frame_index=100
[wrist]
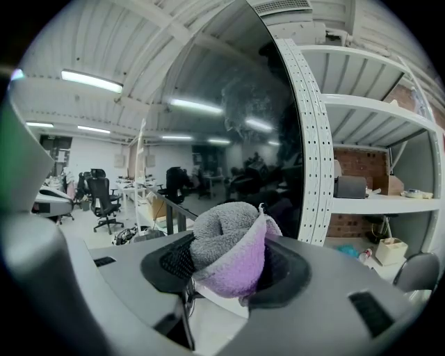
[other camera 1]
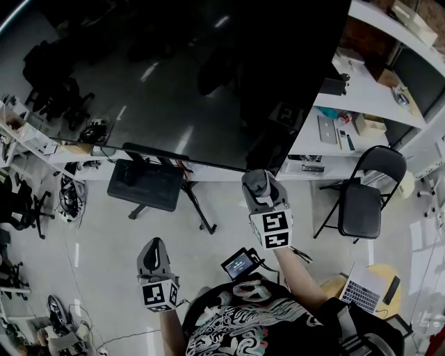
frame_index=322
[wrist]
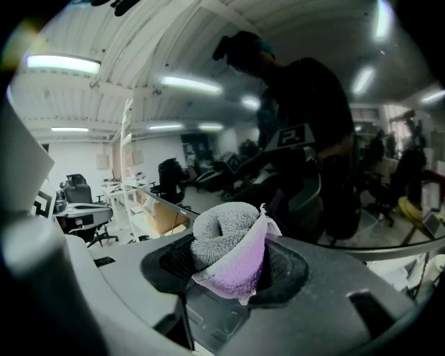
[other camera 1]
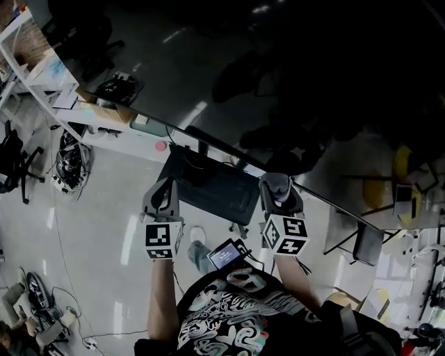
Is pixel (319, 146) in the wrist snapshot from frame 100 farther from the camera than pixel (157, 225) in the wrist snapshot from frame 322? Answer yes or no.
no
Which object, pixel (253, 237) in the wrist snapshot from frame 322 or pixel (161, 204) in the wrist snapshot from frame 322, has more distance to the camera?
pixel (161, 204) in the wrist snapshot from frame 322
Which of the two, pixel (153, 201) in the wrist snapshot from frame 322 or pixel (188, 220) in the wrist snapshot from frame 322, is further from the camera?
pixel (188, 220) in the wrist snapshot from frame 322
